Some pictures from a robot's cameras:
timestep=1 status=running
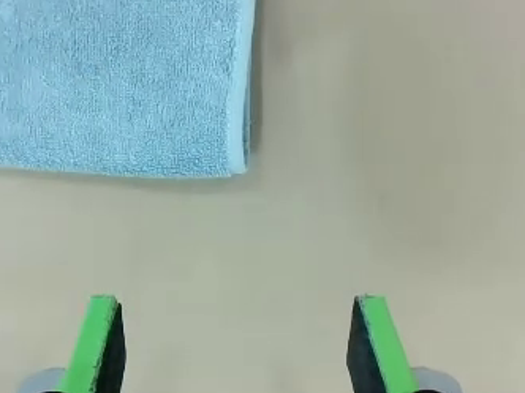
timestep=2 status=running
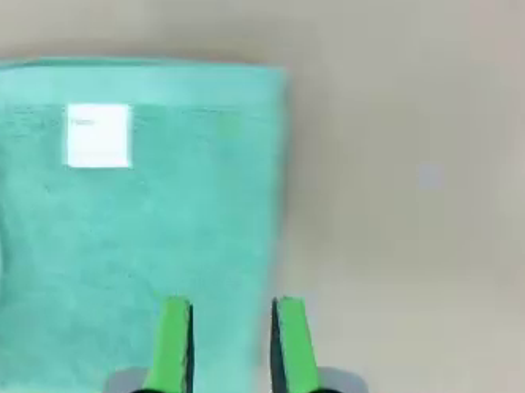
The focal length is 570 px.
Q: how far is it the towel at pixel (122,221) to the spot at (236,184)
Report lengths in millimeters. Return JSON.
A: {"answer_mm": 65}
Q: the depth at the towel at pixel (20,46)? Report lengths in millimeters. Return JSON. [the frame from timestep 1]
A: {"answer_mm": 280}
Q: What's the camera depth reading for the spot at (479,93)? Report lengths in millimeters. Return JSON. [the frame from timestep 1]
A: {"answer_mm": 264}
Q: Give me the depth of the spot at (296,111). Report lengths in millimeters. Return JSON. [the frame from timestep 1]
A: {"answer_mm": 277}
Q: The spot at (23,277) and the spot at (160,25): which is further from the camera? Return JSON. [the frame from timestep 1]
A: {"answer": "spot at (23,277)"}
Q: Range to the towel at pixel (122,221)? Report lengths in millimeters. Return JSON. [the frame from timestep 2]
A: {"answer_mm": 299}
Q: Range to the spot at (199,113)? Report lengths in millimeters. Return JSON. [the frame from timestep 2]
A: {"answer_mm": 282}
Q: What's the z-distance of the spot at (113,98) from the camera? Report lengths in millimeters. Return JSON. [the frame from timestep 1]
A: {"answer_mm": 284}
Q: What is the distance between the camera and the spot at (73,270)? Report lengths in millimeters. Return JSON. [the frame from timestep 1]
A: {"answer_mm": 319}
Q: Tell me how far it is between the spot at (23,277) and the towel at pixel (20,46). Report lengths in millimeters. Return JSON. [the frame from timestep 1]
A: {"answer_mm": 138}
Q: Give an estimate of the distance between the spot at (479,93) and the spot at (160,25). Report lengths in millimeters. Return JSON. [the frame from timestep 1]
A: {"answer_mm": 160}
